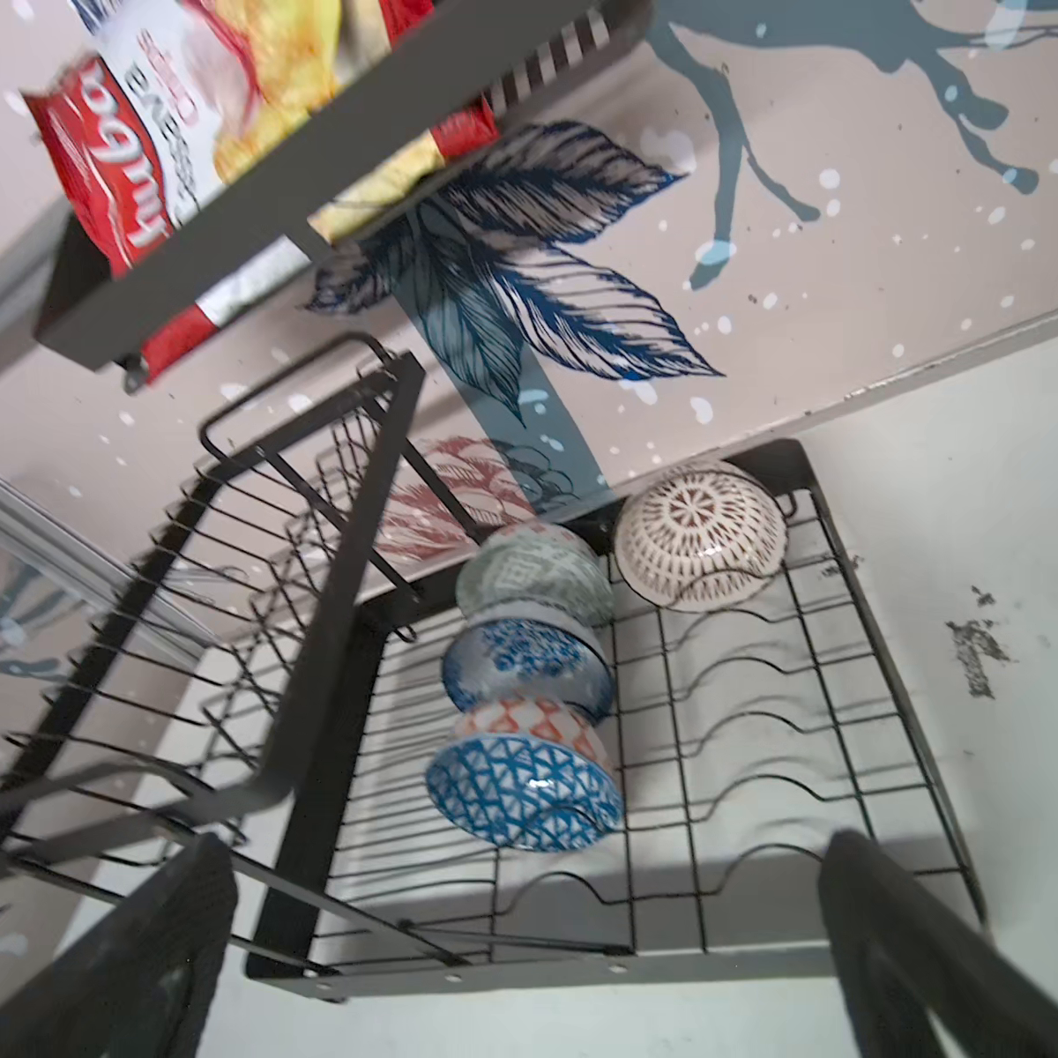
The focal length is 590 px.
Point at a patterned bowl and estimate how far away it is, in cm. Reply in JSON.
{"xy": [700, 531], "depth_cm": 44.5}
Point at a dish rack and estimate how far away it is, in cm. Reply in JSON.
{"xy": [764, 740], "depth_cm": 35.2}
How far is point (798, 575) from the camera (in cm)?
41.0
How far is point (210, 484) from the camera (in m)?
0.451
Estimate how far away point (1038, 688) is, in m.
0.311
